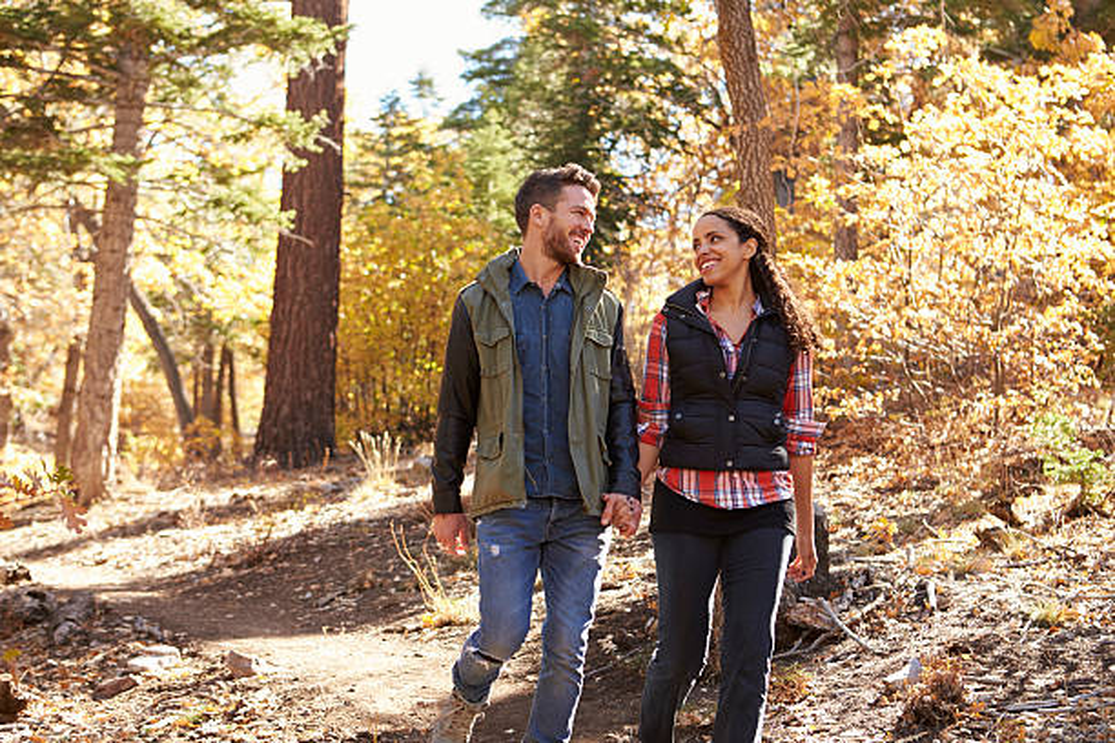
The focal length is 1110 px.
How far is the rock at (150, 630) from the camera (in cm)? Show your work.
Edge pixels: (131, 621), (165, 637)
Physical size: about 22.8 cm
Apparent size = sqrt((165 - 131)^2 + (637 - 621)^2) = 38 px
Depth = focal length * physical size / apparent size = 1110 * 22.8 / 38 = 666.0 cm
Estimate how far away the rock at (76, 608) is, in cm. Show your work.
Edge pixels: (57, 608), (96, 608)
Physical size: about 25.0 cm
Apparent size = 96 - 57 = 39 px
Depth = focal length * physical size / apparent size = 1110 * 25.0 / 39 = 711.5 cm
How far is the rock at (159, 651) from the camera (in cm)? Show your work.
Edge pixels: (143, 649), (180, 651)
Physical size: about 20.8 cm
Apparent size = sqrt((180 - 143)^2 + (651 - 649)^2) = 37 px
Depth = focal length * physical size / apparent size = 1110 * 20.8 / 37 = 624.0 cm
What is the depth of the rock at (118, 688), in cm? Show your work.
Edge pixels: (93, 698), (136, 679)
Physical size: about 24.2 cm
Apparent size = sqrt((136 - 93)^2 + (698 - 679)^2) = 47 px
Depth = focal length * physical size / apparent size = 1110 * 24.2 / 47 = 571.5 cm
